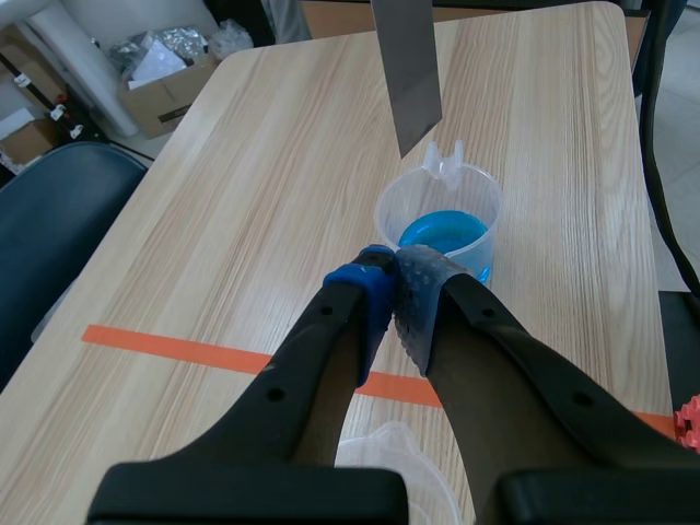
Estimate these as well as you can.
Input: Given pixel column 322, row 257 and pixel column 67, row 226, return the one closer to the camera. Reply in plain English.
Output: The nearer one is pixel column 322, row 257.
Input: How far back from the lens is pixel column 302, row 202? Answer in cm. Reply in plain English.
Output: Roughly 48.4 cm from the viewpoint.
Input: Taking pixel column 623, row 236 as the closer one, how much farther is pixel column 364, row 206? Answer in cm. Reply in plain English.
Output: I'd say 9.9 cm.
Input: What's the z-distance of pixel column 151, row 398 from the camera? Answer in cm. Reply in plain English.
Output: Its depth is about 39.1 cm.
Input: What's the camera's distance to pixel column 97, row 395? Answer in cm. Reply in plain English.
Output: Maybe 40.9 cm.
